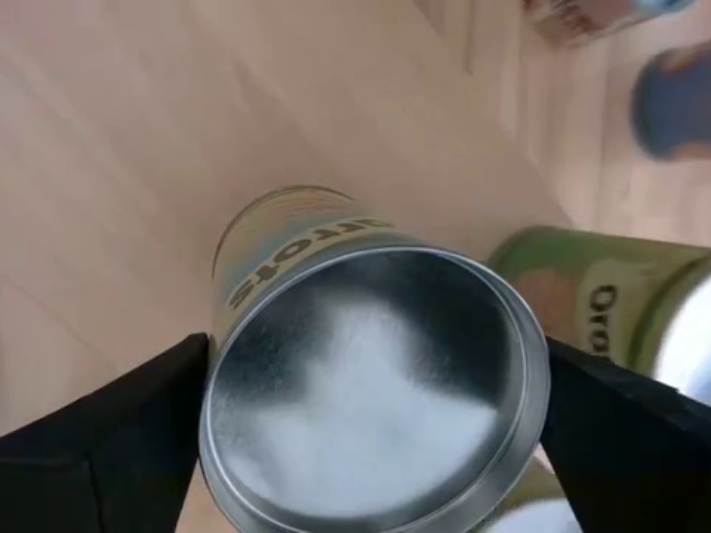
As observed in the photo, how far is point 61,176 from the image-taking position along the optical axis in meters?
0.18

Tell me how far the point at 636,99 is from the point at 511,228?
135 mm

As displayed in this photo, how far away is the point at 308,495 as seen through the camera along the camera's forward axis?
98mm

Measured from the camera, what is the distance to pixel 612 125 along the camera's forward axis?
0.29 meters

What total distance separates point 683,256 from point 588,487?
0.11 meters

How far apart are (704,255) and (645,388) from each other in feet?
0.33

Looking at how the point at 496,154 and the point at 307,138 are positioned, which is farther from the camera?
the point at 496,154

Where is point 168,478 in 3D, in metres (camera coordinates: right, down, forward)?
(-0.032, 0.036, 0.078)

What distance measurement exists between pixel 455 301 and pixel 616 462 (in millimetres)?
38

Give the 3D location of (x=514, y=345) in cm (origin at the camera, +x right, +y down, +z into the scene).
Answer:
(3.2, 1.6, 9.8)

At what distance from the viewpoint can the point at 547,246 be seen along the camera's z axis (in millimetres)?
211

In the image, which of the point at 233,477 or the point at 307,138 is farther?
the point at 307,138

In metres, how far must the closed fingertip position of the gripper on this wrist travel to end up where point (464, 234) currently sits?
0.13

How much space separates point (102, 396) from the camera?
0.07m

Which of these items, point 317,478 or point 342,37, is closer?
point 317,478

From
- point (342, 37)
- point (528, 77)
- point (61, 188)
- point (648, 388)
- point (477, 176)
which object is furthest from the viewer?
point (528, 77)

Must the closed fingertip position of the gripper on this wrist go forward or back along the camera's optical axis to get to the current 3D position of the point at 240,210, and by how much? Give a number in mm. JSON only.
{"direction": "forward", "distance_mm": 88}

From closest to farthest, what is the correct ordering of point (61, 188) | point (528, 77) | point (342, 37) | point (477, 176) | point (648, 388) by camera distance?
point (648, 388)
point (61, 188)
point (342, 37)
point (477, 176)
point (528, 77)

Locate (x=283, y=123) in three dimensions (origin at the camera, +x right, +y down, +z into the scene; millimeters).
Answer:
(-30, -59, 197)

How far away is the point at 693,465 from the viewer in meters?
0.06

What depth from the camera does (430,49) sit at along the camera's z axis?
8.26 inches

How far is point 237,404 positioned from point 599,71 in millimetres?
291

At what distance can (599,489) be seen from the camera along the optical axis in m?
0.08

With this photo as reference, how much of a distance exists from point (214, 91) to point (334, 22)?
0.188 ft

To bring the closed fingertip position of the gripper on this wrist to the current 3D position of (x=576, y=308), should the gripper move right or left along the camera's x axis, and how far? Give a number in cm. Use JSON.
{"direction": "right", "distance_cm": 7.5}

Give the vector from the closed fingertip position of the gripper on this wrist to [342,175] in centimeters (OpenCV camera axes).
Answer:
(-1.0, -5.9, 9.8)

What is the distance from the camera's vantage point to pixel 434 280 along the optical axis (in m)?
0.10
